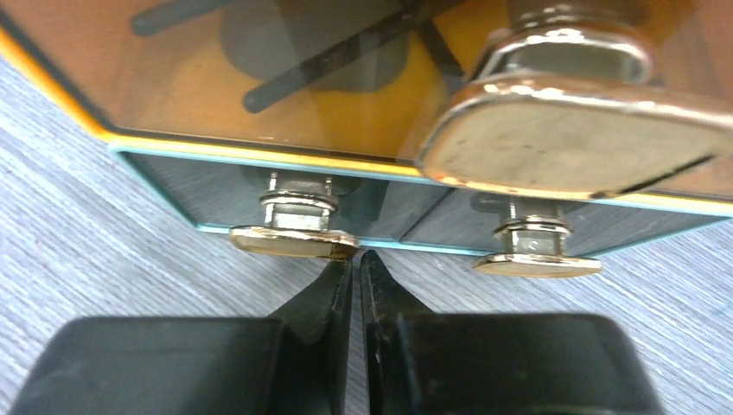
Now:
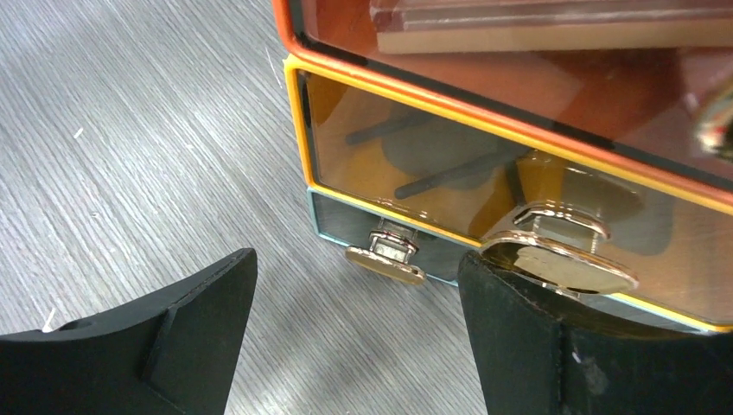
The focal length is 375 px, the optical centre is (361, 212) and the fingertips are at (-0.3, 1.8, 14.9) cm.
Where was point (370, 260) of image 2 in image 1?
[273, 241]
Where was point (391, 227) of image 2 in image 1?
[291, 186]
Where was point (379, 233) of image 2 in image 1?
[274, 198]
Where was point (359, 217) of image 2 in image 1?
[233, 179]
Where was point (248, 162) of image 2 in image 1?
[70, 153]
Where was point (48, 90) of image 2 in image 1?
out of view
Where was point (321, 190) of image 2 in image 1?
[136, 144]
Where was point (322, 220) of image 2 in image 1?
[187, 202]
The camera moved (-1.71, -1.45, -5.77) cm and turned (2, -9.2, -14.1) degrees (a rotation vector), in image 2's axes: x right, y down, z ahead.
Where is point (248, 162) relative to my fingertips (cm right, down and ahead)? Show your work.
Match in image 1: (70, 153)
Lens distortion: small
Without the rotation = (70, 153) rotated by (-2, 9.2, 14.1) degrees = (176, 116)
Disparity in x = 176 − 248 = -72 px
Pixels from centre = 176 − 361 = -185 px
Depth = (focal length × move right − pixels from centre × move ahead) / disparity = (375 × (-1.71) − (-185) × (-5.77)) / (-72) = (-641.25 − 1067.45) / (-72) = -1708.7 / (-72) = 23.7 cm
Right of the camera = (x − centre x) × depth / focal length = (248 − 361) × 23.7 / 375 = -7.1 cm
Down from the camera = (y − centre y) × depth / focal length = (162 − 212) × 23.7 / 375 = -3.2 cm
From the fingertips = (right, down, depth) − fingertips = (-7.1, -3.2, 23.7) − (-0.3, 1.8, 14.9) = (-6.8, -5.0, 8.8) cm
Between the fingers? no
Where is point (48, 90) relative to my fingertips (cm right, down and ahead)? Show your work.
Match in image 1: out of view, so can't triangulate
Depth ≈ 23.9 cm
Right of the camera ≈ -20.2 cm
Down from the camera ≈ -7.9 cm
From the fingertips = (right, down, depth) − fingertips = (-20.2, -7.9, 23.9) − (-0.3, 1.8, 14.9) = (-19.9, -9.7, 9.0) cm
Between the fingers? no
